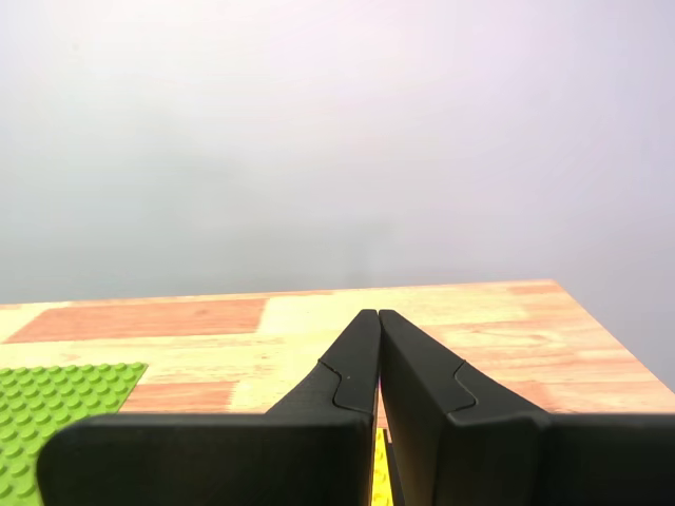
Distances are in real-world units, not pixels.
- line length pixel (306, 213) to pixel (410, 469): 97.5 cm
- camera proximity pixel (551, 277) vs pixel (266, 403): pixel (266, 403)
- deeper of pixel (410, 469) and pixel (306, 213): pixel (306, 213)
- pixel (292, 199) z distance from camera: 102.2 cm
